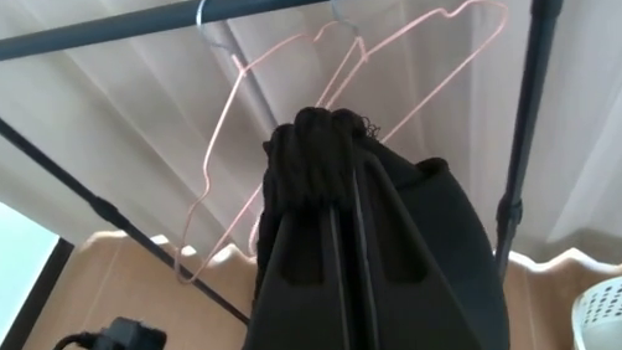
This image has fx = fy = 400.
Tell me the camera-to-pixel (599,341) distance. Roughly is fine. Around 110 cm.
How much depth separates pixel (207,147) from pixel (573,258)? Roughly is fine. 30 cm farther.
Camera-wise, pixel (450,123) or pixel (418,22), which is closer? Pixel (418,22) is closest.
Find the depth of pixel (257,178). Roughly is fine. I'd estimate 107 cm.
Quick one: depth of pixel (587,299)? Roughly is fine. Approximately 92 cm.
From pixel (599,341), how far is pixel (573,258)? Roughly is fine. The distance is about 27 cm.
